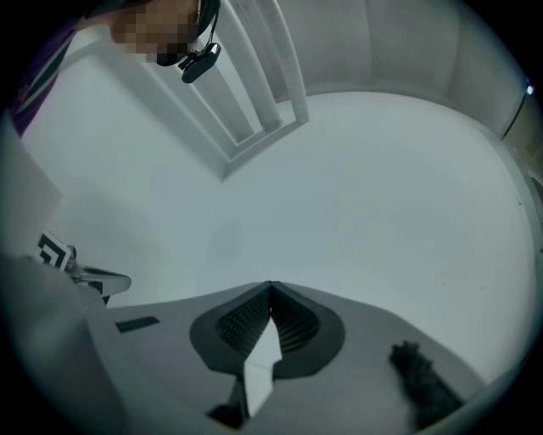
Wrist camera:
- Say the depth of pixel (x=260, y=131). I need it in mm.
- approximately 796 mm
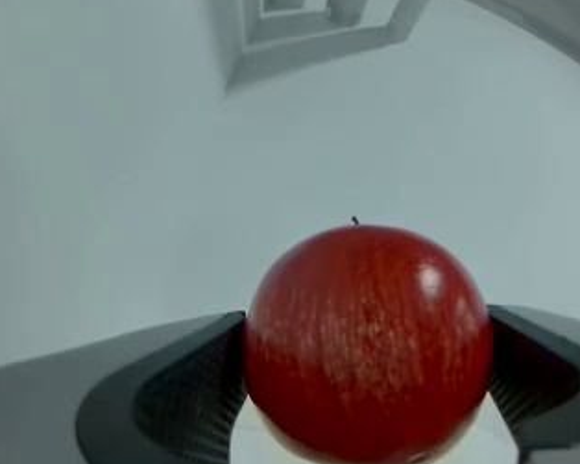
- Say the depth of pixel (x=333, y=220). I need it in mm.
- approximately 560 mm
